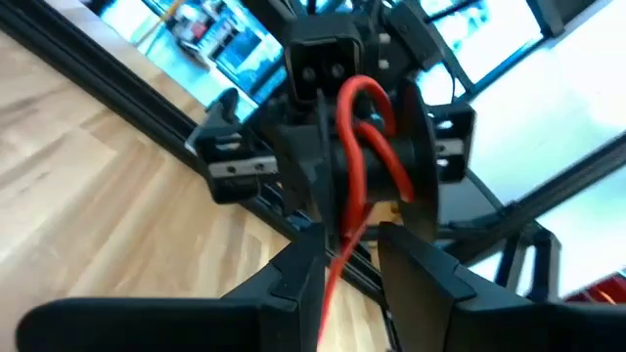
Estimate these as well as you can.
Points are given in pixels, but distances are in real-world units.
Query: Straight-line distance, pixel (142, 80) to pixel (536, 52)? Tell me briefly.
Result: That's roughly 3.45 m.
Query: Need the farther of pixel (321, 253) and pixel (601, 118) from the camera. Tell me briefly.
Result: Pixel (601, 118) lies farther out.
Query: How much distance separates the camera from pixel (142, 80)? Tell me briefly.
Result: Somewhere near 0.43 m.
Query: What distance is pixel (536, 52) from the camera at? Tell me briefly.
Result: 2.85 m from the camera.
